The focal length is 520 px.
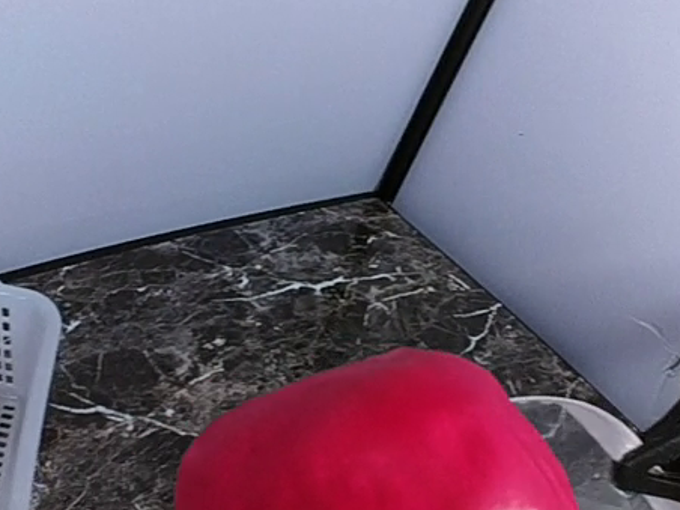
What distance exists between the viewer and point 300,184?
0.816m

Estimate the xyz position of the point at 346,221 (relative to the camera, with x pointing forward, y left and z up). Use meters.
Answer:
(0.824, -0.011, 0.053)

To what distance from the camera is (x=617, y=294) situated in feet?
2.393

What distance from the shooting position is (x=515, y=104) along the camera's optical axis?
2.602ft

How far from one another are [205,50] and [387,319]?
402 mm

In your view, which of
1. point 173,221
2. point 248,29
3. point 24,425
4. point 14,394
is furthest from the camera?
point 173,221

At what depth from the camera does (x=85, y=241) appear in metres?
0.582

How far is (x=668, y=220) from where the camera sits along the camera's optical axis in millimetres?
653

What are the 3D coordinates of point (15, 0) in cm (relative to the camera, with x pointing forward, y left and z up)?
(35.6, 28.6, 22.6)

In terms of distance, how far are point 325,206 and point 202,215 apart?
0.220m

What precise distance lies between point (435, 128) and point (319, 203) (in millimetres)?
257

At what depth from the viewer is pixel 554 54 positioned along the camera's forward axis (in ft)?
2.384

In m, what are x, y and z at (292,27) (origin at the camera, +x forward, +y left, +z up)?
(0.602, 0.062, 0.283)

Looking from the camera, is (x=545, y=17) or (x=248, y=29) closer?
(x=248, y=29)

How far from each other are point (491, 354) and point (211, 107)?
492 mm

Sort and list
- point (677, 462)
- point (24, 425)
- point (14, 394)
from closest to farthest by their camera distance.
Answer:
point (677, 462)
point (24, 425)
point (14, 394)

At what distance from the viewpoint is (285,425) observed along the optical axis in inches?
2.83

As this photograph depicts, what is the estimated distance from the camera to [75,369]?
44.1 centimetres

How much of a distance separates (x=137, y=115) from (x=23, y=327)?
0.272 meters

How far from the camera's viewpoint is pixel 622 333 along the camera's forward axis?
0.733m

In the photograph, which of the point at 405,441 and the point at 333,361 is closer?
the point at 405,441

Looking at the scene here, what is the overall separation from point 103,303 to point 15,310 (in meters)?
0.161

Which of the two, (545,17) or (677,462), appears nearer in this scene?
(677,462)
